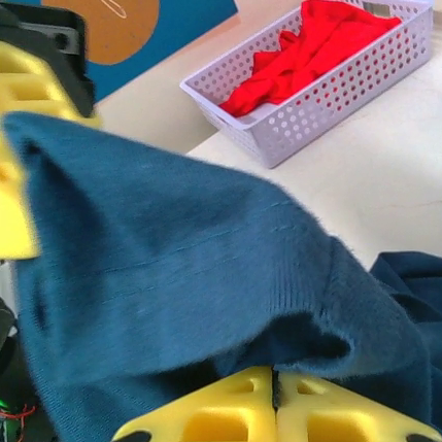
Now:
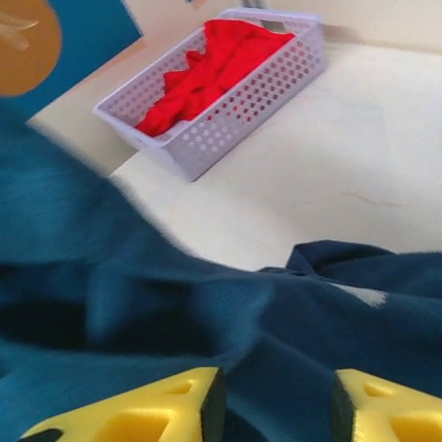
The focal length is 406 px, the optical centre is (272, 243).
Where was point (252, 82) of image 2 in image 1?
[349, 69]
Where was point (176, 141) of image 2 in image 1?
[261, 125]
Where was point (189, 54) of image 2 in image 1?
[282, 34]
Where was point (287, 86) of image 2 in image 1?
[385, 75]
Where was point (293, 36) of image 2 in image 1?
[399, 22]
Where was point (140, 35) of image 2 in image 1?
[235, 11]
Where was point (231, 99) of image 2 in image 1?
[323, 85]
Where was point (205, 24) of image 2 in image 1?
[302, 3]
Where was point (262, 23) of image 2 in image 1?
[364, 5]
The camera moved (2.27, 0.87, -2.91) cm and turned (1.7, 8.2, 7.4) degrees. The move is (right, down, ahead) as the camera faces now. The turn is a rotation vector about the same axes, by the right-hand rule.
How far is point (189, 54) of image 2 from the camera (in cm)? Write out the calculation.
Same point in image 1: (282, 34)
Lens distortion: small
Corrected for the turn = (282, 34) rotated by (-1.7, -8.2, -7.4) degrees = (198, 51)
Disparity in x = 198 - 189 = 9 px, too small to triangulate
Estimated depth ≈ 73.7 cm
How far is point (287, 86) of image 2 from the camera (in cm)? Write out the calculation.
Same point in image 1: (385, 75)
Lens distortion: small
Corrected for the turn = (385, 75) rotated by (-1.7, -8.2, -7.4) degrees = (303, 84)
Disparity in x = 303 - 287 = 16 px
Pixels from centre = 303 - 272 = 31 px
Depth = (focal length × move right - pixels from centre × move ahead) / disparity = (406 × 2.27 - 31 × (-2.91)) / 16 = (921.62 - (-90.21)) / 16 = 1011.83 / 16 = 63.2 cm
